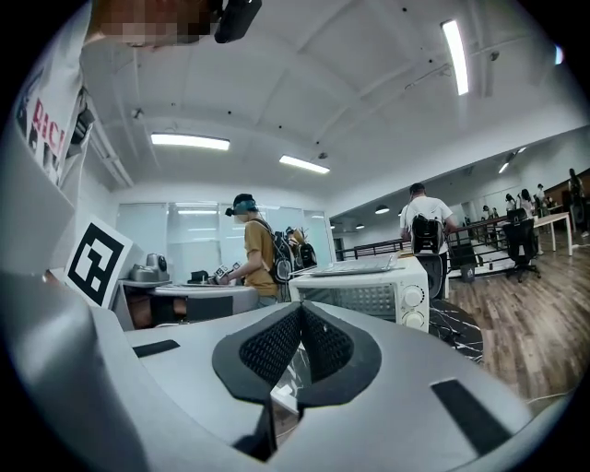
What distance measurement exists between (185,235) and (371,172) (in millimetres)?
4738

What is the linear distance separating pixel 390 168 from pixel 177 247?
5188mm

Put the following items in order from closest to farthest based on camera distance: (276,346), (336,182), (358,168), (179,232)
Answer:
(276,346) → (179,232) → (358,168) → (336,182)

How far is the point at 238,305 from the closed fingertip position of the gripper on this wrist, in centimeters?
5.3

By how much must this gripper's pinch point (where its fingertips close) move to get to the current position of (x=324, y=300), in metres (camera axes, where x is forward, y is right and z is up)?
(0.482, 0.117, -0.232)

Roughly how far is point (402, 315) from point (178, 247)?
3605 millimetres

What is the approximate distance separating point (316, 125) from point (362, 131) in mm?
1159

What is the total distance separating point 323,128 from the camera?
108.09 inches

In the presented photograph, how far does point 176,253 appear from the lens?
7.891 ft

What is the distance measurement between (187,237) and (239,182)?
1830mm

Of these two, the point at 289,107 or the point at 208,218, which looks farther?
the point at 208,218

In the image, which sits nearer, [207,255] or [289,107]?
[289,107]

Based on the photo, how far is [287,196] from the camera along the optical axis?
13.139 ft

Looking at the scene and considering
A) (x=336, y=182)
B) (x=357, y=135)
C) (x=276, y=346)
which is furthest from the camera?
(x=336, y=182)

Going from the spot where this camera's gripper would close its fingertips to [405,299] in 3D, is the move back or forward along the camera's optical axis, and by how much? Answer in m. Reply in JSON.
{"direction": "forward", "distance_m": 0.143}

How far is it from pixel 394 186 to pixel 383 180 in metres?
0.335

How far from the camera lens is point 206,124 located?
6.425 ft

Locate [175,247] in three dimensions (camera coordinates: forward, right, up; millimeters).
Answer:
(2410, -2678, -240)

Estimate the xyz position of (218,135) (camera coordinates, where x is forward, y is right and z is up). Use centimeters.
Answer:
(225.6, -169.4, 208.6)

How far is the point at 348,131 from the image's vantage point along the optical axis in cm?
279.3

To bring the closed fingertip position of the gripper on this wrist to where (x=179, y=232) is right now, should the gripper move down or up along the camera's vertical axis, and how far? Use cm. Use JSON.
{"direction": "up", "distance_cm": 13.2}

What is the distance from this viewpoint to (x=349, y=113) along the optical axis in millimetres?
2351

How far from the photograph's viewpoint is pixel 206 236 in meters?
2.823

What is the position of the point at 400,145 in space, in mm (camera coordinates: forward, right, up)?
(2499, 2331, 2128)

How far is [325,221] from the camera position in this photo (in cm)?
458.2

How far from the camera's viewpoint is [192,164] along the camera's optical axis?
2.674 meters

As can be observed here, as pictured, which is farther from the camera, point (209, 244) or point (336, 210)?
point (336, 210)
